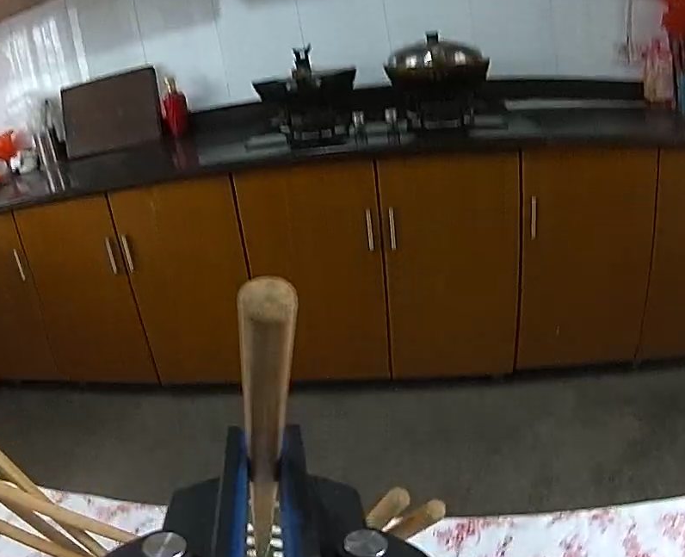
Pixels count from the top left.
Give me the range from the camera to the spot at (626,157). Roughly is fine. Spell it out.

Four feet.

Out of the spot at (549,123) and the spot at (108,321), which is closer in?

The spot at (549,123).

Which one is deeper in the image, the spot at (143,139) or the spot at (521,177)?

The spot at (143,139).

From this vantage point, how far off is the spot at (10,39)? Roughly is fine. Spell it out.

Six feet.

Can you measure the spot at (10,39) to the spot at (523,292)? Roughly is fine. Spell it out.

Seven feet.

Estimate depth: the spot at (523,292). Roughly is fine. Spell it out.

Five feet.

